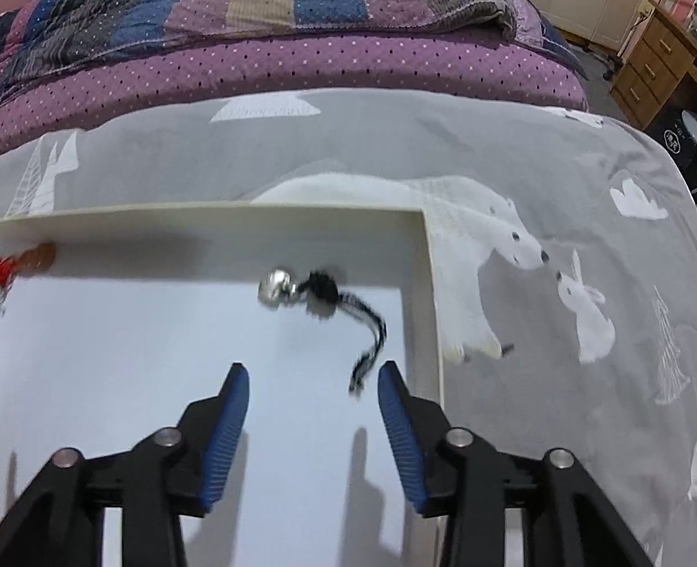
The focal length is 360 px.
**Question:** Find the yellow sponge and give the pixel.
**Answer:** I don't see a yellow sponge.

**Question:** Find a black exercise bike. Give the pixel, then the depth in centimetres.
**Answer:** I can't answer that: there isn't a black exercise bike in the photo.

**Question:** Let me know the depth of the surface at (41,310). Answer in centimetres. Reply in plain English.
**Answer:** From where the picture was taken, the surface at (41,310) is about 15.2 centimeters away.

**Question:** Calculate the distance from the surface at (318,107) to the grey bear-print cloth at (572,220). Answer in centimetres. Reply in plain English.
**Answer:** From the surface at (318,107) to the grey bear-print cloth at (572,220) it is 18.1 centimeters.

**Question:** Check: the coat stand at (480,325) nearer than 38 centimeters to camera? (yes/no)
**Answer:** I'd need a view that shows the coat stand, and this one doesn't.

